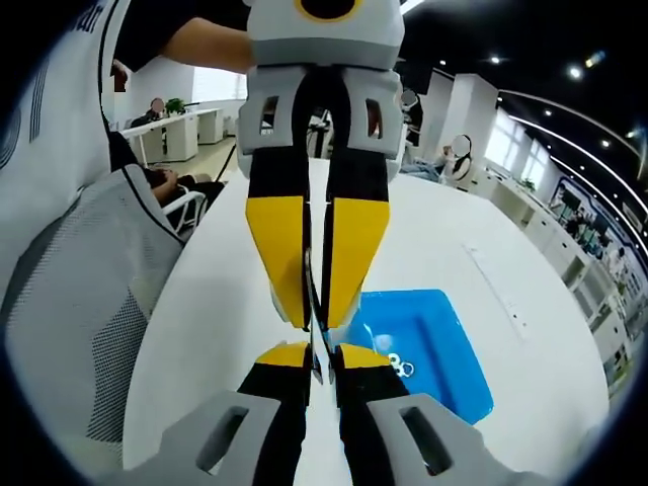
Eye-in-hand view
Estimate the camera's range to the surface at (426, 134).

Maybe 379.7 centimetres.

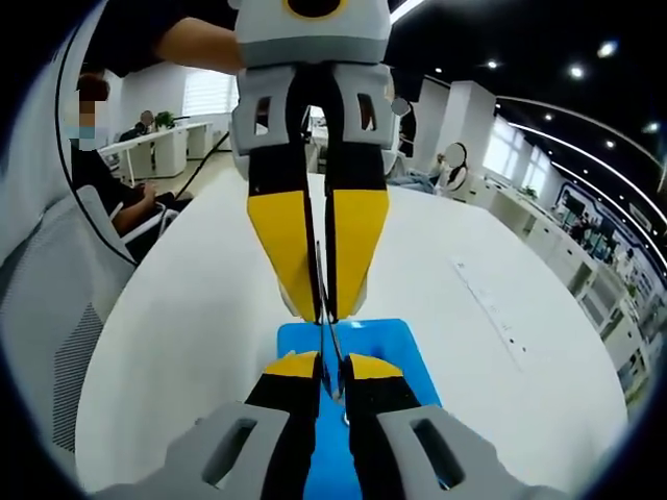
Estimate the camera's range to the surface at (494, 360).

Maybe 22.6 centimetres.

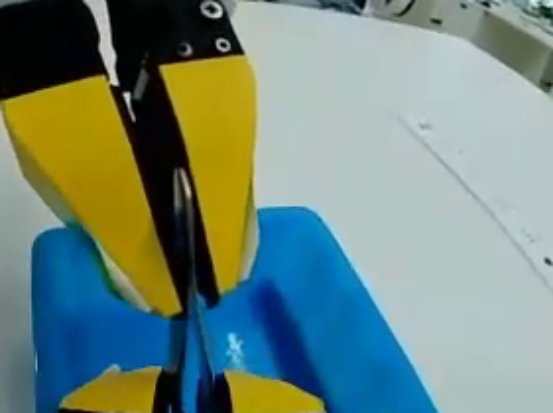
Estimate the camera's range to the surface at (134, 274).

Maybe 7.0 centimetres.

